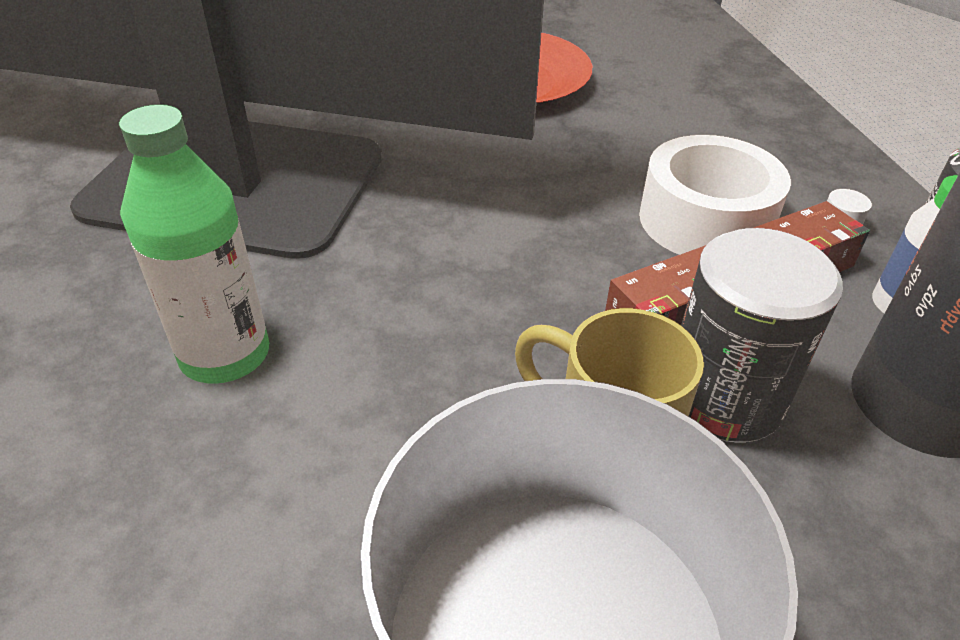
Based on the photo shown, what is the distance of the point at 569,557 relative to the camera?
1.293 feet

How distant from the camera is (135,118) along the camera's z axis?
1.266 ft

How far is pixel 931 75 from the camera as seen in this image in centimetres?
276.9

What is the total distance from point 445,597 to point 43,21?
20.49 inches

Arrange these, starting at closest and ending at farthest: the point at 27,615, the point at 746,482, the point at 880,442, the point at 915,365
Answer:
the point at 746,482
the point at 27,615
the point at 915,365
the point at 880,442

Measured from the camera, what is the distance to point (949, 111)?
2.58m

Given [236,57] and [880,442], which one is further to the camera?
[236,57]

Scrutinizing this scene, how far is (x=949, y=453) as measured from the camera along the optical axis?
446 millimetres

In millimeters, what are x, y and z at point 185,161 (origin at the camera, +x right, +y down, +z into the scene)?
(-155, -83, 397)

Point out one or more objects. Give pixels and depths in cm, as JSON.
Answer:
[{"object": "monitor", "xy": [291, 67], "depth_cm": 55.2}, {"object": "bottle", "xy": [191, 250], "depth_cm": 41.0}]

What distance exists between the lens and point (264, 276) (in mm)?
558

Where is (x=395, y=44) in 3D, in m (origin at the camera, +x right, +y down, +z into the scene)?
(-0.058, -0.190, 0.521)

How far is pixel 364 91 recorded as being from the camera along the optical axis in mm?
551

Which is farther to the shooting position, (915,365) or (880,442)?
(880,442)

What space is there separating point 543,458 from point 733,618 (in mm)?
117

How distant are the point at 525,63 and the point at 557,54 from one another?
32.0cm

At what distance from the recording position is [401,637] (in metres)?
0.36

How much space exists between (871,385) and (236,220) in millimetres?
392
